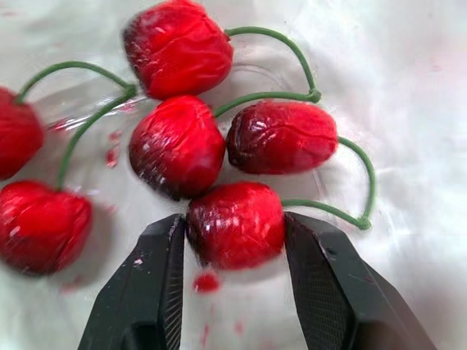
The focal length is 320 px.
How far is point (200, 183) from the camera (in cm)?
9.6
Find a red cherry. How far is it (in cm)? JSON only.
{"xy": [237, 225], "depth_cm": 8.8}
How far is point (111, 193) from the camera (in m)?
0.11
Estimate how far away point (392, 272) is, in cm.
10.5
